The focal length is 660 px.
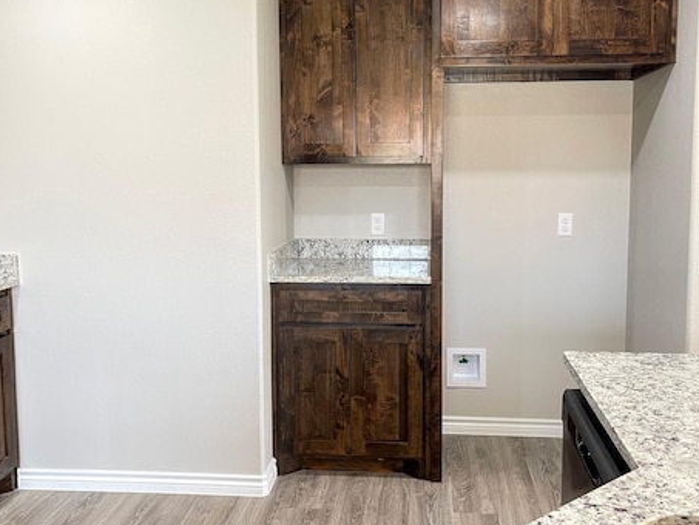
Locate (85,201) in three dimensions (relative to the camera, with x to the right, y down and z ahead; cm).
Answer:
(-110, -26, 278)

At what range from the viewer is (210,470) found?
2902 mm

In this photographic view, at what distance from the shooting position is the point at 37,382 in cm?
293

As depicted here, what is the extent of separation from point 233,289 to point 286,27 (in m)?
1.23

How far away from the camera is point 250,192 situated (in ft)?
8.86

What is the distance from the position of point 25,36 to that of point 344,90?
134cm

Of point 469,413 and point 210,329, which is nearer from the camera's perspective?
point 210,329

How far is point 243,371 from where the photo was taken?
9.28 feet

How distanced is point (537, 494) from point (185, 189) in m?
1.96

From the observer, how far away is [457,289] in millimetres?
3371

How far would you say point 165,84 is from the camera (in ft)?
8.77

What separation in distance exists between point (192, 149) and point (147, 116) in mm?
225

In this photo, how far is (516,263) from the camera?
3319 millimetres

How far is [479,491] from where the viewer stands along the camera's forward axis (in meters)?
2.87

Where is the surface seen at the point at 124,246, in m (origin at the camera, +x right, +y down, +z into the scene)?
(-0.94, -0.07, 2.79)

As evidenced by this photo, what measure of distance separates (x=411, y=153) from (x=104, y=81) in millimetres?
1352

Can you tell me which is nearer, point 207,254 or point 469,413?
point 207,254

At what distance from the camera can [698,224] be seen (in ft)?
7.82

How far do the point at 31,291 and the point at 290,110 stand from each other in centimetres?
137

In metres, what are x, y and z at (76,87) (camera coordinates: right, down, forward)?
(-1.12, -0.72, 2.71)
